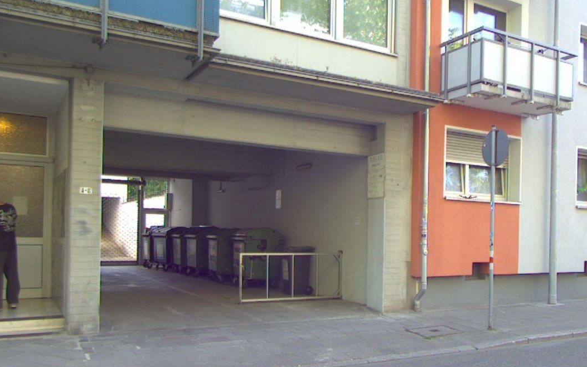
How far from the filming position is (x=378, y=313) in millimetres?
9619

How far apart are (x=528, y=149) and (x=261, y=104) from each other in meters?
6.06

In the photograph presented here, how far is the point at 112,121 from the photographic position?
8.44m

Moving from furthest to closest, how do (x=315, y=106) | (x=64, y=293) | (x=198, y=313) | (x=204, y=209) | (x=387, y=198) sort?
(x=204, y=209) > (x=387, y=198) > (x=315, y=106) > (x=198, y=313) > (x=64, y=293)

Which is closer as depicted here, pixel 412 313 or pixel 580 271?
pixel 412 313

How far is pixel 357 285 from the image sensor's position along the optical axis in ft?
35.4

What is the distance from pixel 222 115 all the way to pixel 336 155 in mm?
3284

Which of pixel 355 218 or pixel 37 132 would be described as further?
pixel 355 218

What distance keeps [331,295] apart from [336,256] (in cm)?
81

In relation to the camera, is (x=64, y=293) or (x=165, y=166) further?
(x=165, y=166)

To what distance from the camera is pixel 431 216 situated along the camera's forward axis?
406 inches

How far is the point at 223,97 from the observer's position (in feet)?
29.1

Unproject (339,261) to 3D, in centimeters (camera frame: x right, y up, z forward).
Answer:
(98, -158, 1144)

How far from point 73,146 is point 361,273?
18.8 ft

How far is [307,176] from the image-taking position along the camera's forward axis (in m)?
12.9

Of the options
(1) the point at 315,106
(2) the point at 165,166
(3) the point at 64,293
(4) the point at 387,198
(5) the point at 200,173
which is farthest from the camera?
(5) the point at 200,173

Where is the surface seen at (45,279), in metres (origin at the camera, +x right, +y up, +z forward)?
(-4.27, -1.61, 9.63)

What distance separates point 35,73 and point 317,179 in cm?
629

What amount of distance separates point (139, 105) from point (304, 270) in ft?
17.8

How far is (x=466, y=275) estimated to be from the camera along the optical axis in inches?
432

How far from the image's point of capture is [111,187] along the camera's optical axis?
1218 inches

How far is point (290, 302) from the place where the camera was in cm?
1029

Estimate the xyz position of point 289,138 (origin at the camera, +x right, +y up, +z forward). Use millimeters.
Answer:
(-62, 751, 9828)
